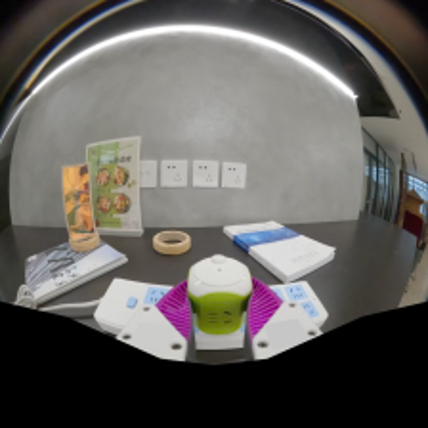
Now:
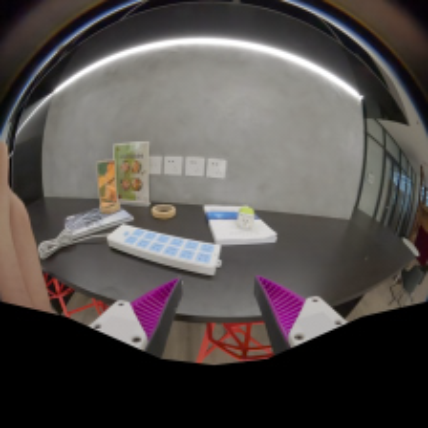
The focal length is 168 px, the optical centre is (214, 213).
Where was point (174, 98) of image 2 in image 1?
[171, 90]
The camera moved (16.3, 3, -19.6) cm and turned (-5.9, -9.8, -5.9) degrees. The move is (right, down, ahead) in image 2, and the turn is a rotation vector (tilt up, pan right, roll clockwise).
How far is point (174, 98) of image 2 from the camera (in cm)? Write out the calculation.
Same point in image 1: (171, 90)
Lens distortion: too large to triangulate
Estimated depth ≈ 66.1 cm
